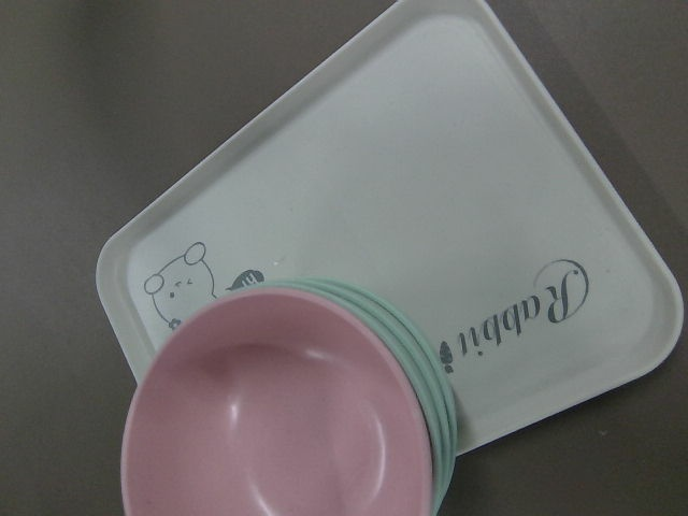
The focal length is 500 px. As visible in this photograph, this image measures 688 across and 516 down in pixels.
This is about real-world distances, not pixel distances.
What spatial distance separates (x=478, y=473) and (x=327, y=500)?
0.267ft

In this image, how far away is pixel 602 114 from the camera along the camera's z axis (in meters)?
0.238

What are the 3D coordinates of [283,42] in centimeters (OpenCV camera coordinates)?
(-3.8, -13.0, 30.1)

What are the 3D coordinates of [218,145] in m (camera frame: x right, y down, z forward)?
(-0.082, -0.072, 0.321)

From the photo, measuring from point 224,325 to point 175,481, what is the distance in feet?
0.262

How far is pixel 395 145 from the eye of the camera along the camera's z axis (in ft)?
0.903

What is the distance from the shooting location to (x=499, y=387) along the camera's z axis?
0.256 meters

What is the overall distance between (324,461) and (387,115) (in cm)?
18.9

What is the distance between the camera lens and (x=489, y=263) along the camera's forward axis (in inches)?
10.13

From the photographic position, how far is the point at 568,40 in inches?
9.56

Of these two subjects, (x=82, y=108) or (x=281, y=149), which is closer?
(x=281, y=149)

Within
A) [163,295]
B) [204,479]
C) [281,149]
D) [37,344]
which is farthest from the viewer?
[37,344]

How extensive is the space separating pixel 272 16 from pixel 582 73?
180 mm

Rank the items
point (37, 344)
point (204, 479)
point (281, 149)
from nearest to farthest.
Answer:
1. point (204, 479)
2. point (281, 149)
3. point (37, 344)

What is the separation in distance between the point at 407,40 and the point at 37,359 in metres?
0.363

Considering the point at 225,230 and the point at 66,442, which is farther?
the point at 66,442

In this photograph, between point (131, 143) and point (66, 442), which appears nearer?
point (131, 143)

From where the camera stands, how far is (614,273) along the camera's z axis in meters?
0.236

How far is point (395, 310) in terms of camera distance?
0.264m

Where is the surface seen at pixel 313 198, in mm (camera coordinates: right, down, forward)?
(-19, -34, 295)

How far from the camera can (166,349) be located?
0.221 metres

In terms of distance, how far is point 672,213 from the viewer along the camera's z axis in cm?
22.8
